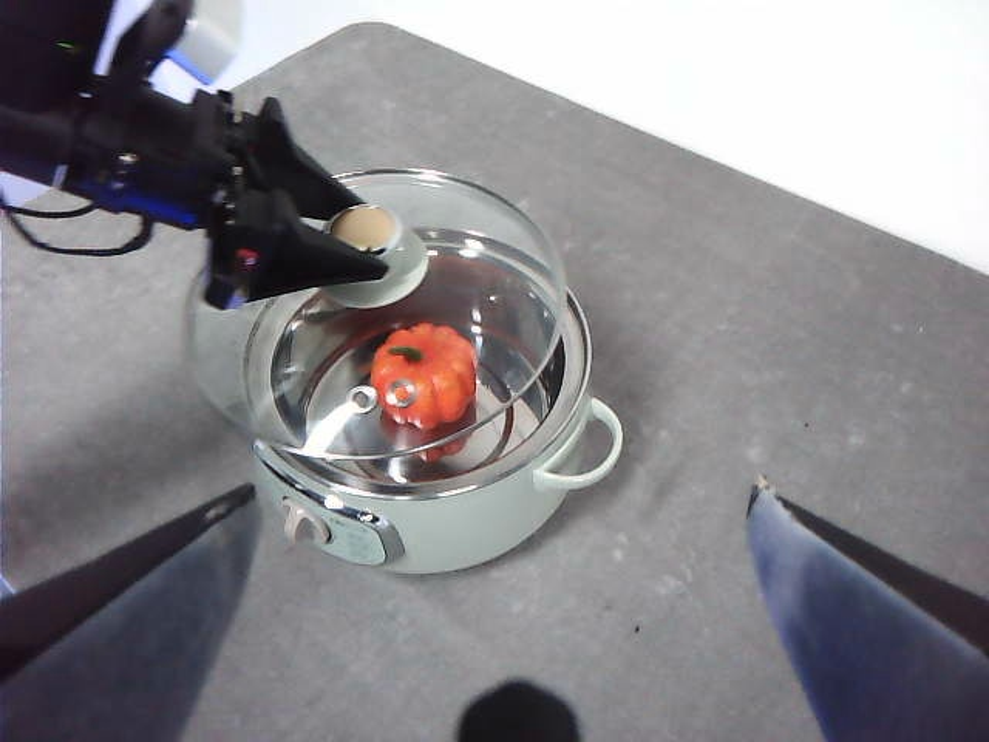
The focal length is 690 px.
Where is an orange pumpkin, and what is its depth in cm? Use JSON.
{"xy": [424, 370], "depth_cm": 49.3}
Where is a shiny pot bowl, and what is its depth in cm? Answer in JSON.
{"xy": [373, 513], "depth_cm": 42.4}
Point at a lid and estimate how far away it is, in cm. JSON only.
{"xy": [351, 377], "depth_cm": 57.2}
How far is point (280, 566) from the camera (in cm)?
52.2
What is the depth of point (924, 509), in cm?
55.6
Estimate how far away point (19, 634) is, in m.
0.076
